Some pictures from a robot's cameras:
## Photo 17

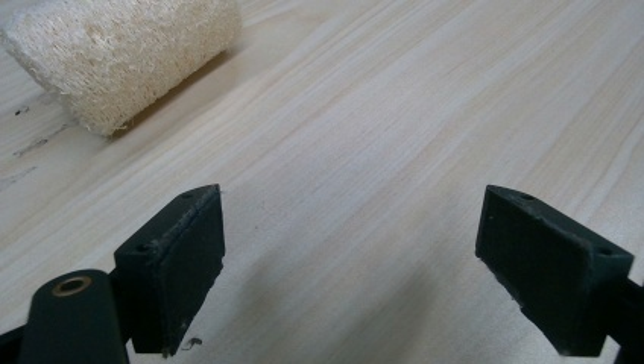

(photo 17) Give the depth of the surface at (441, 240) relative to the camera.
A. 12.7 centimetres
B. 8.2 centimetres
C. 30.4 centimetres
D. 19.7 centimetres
A.
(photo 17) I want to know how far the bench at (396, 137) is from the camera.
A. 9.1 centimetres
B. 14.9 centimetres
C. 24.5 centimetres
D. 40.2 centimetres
B.
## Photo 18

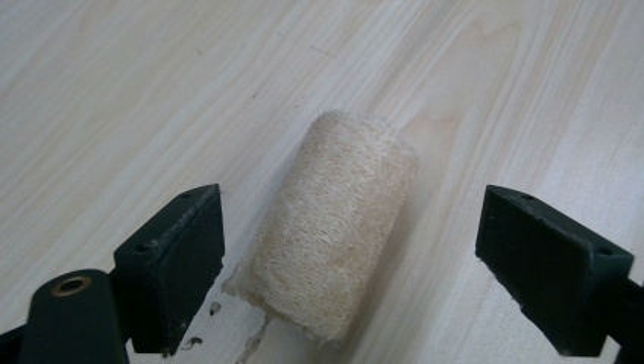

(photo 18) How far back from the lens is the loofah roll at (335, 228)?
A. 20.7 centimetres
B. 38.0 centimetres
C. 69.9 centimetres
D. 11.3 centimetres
D.
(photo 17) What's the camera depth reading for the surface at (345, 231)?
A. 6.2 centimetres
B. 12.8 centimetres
B.
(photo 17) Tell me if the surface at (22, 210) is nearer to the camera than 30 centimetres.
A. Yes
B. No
A.
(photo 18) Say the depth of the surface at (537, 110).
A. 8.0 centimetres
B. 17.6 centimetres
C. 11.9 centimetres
B.
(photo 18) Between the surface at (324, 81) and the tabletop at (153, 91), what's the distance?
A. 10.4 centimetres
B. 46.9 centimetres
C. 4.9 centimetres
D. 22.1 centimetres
A.
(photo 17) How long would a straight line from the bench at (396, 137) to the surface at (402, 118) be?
1.1 centimetres
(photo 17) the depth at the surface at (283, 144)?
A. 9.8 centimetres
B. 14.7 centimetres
B.
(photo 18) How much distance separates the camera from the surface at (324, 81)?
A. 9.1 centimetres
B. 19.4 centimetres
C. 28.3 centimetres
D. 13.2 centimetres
B.
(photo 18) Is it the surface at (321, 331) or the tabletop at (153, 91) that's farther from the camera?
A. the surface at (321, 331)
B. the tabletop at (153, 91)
B.
